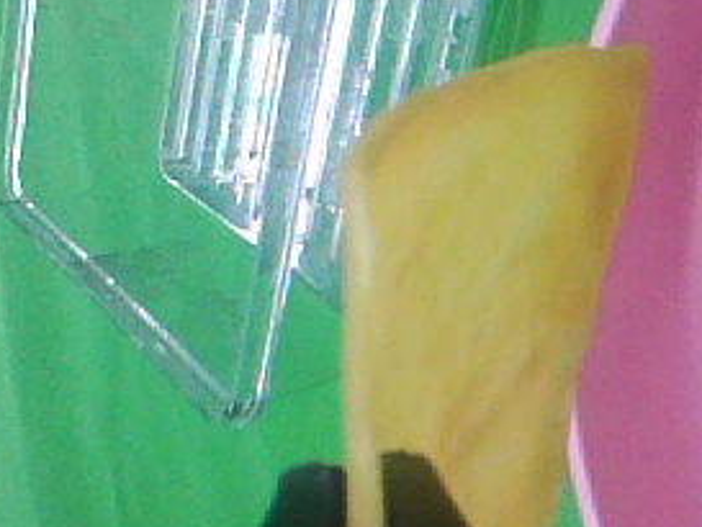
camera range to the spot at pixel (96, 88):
38.9 cm.
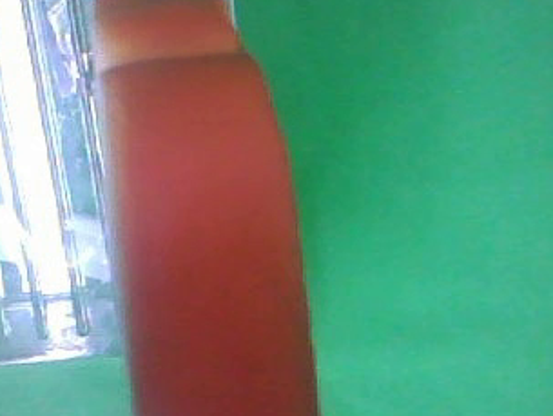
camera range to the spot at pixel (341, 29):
22.9 cm.
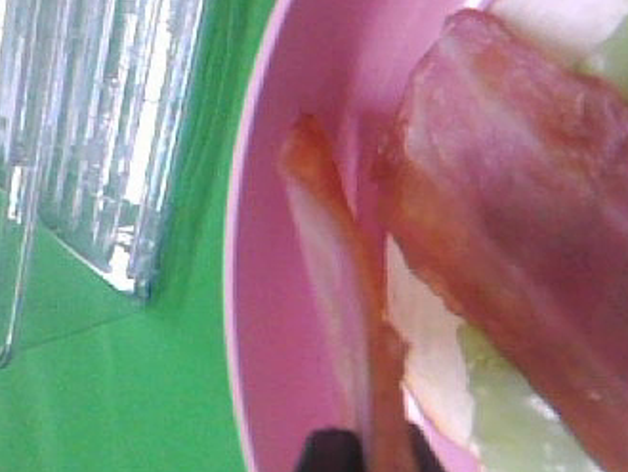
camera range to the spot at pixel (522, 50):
14.5 cm.
